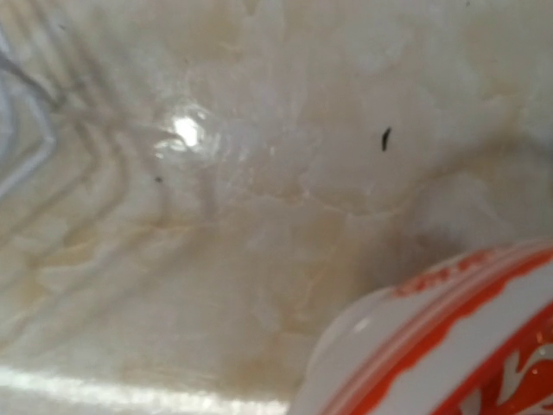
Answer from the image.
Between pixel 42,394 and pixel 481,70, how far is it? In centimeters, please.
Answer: 19.7cm
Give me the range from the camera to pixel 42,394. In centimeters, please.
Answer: 14.5cm
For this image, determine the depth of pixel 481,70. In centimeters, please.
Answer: 14.1cm
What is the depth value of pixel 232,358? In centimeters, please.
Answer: 14.3cm
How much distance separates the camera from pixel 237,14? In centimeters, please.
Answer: 14.5cm
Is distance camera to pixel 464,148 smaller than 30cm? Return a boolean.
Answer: true
